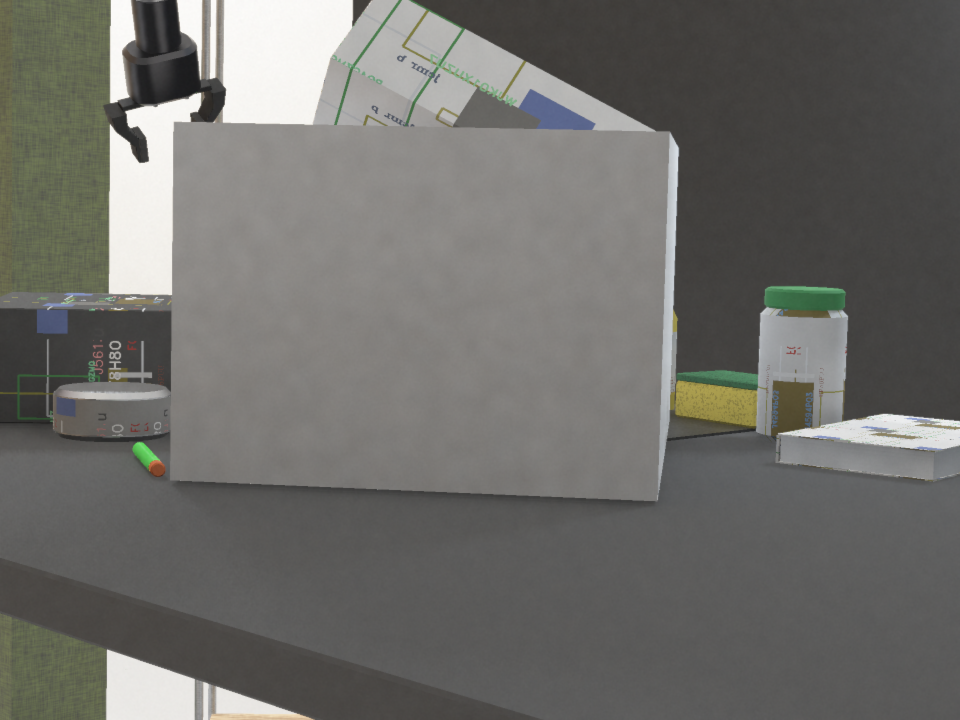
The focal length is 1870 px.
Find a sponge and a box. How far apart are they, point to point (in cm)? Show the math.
Sponge: pixel (718, 397), depth: about 150.7 cm
Box: pixel (78, 346), depth: about 140.6 cm
Difference across the image: about 49.5 cm
Depth difference = 150.7 - 140.6 = 10.1 cm
Total distance = sqrt(difference across the image^2 + depth difference^2) = sqrt(49.5^2 + 10.1^2) = 50.5 cm
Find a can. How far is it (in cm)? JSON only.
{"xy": [112, 411], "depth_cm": 132.7}
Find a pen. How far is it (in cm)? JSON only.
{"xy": [149, 459], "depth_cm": 119.8}
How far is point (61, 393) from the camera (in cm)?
134.2
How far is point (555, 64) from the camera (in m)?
2.112
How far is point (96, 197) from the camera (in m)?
2.760
